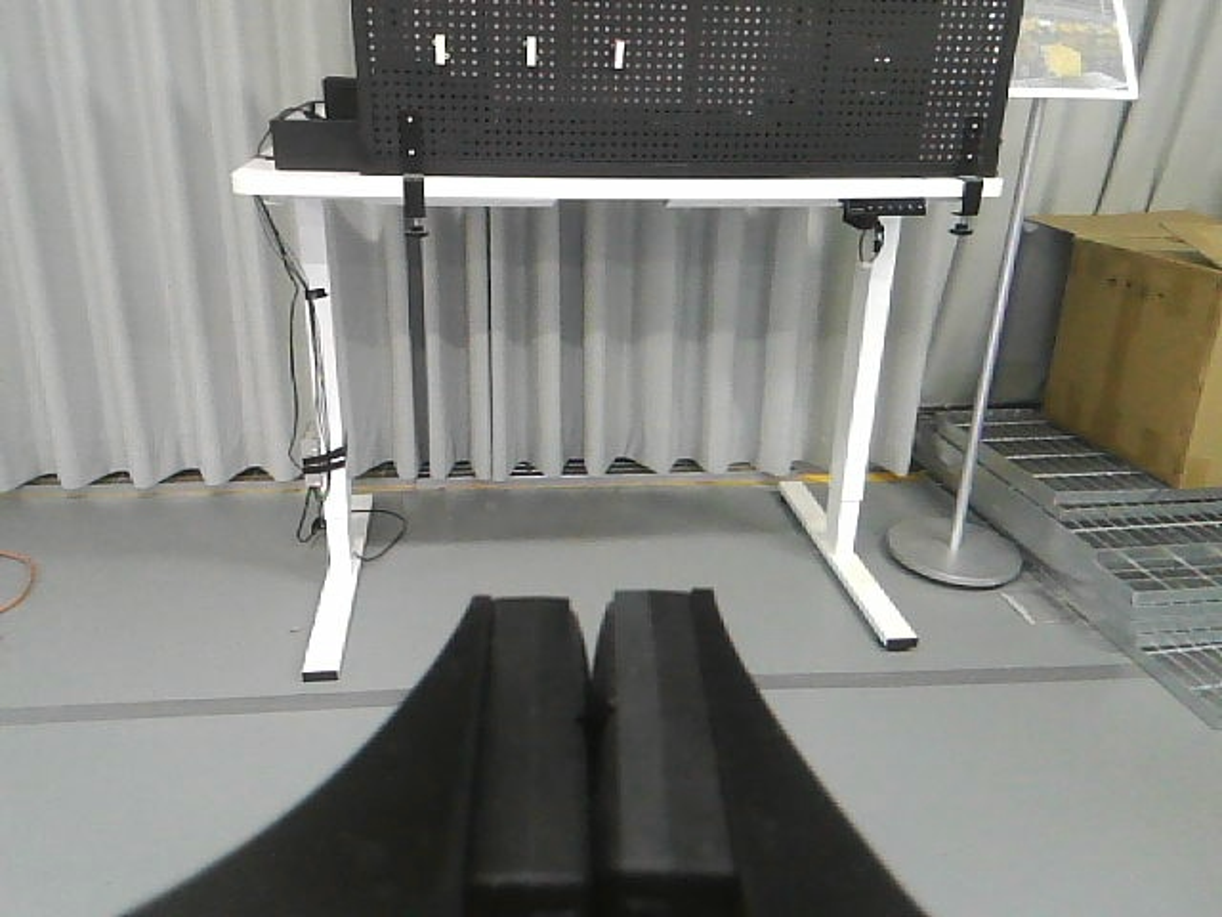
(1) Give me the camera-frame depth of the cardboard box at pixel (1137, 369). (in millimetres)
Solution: 2001 mm
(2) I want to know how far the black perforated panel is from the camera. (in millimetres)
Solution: 1425 mm
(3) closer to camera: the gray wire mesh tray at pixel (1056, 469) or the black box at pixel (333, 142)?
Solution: The black box
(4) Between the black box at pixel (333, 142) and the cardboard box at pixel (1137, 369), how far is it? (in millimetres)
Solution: 1680 mm
